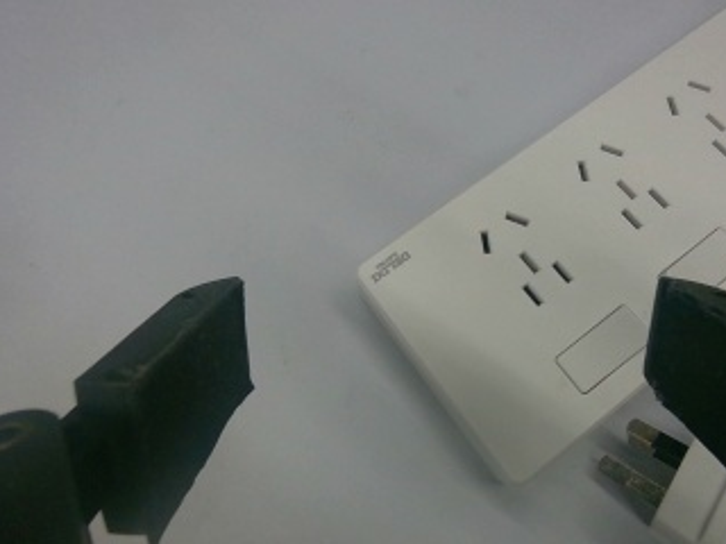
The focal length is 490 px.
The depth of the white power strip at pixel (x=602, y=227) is 6 inches.
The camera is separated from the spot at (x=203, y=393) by 3 inches.
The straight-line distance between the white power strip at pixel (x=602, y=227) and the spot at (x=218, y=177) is 6 inches.
